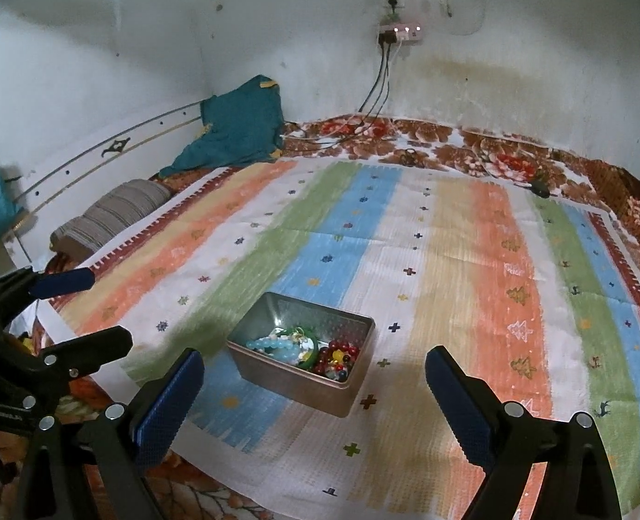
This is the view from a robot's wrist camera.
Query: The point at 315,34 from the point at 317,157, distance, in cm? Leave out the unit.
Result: 58.4
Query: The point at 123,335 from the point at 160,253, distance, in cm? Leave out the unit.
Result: 51.4
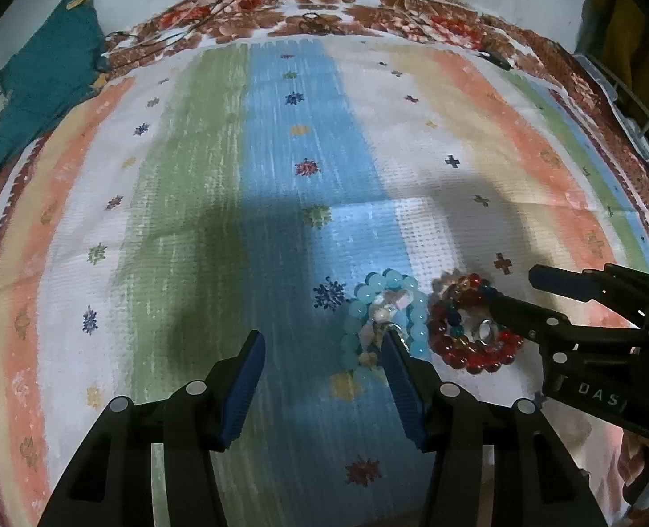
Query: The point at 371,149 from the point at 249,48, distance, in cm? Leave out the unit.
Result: 32.1
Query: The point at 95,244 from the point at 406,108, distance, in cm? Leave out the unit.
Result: 34.8
